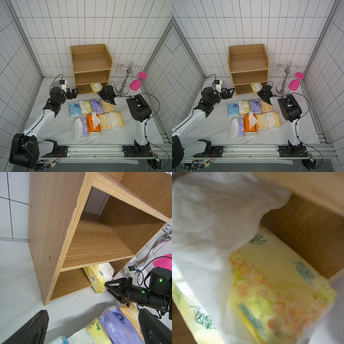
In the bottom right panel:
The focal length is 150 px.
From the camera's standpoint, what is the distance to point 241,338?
78mm

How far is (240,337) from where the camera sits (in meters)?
0.078

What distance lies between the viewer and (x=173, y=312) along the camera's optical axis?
0.938ft

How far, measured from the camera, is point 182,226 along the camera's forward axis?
81 mm

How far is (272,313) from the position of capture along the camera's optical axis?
74 mm

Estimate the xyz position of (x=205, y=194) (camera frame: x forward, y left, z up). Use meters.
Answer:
(0.084, 0.025, 0.029)

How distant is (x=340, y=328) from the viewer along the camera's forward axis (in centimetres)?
8.5

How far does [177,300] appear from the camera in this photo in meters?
0.116

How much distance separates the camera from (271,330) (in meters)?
0.074

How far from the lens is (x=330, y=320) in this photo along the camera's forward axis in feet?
0.301
